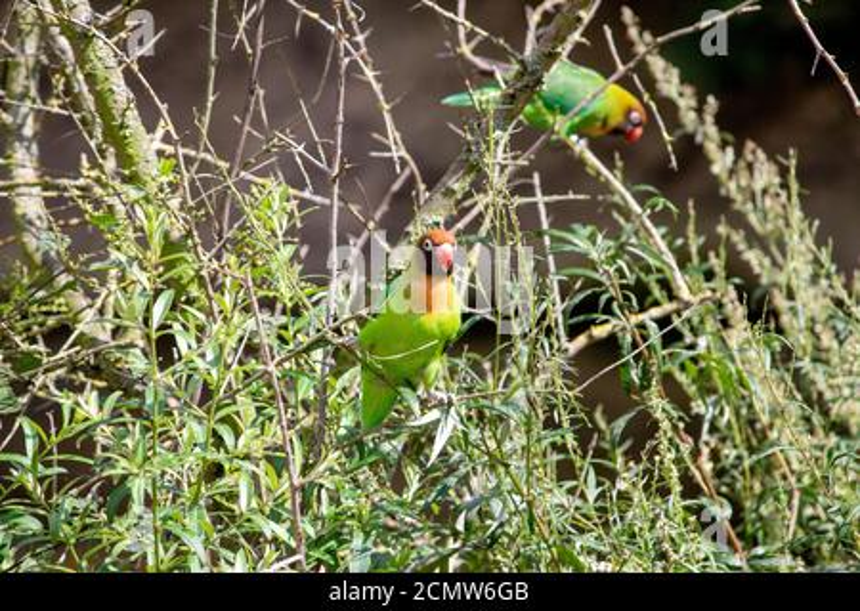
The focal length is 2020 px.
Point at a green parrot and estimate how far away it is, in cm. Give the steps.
Location: (409, 329)
Opposite edges: (369, 428), (450, 231)
Size in the image = √((450 − 369)² + (428 − 231)²) = 213 px
Actual size ≈ 13.3 cm
Depth = focal length × actual size / size in the image = 2020 × 13.3 / 213 = 126.1 cm
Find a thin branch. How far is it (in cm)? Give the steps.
Location: (283, 426)
Opposite edges: (249, 273), (306, 568)
Size in the image = √((306 − 249)² + (568 − 273)²) = 300 px
Actual size ≈ 15.9 cm
Depth = focal length × actual size / size in the image = 2020 × 15.9 / 300 = 107.1 cm
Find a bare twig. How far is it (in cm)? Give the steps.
Location: (633, 214)
Opposite edges: (566, 138), (690, 298)
Size in the image = √((690 − 566)² + (298 − 138)²) = 202 px
Actual size ≈ 14.9 cm
Depth = focal length × actual size / size in the image = 2020 × 14.9 / 202 = 149.0 cm
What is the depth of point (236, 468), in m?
1.128
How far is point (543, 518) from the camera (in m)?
1.111
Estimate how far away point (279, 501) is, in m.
1.142
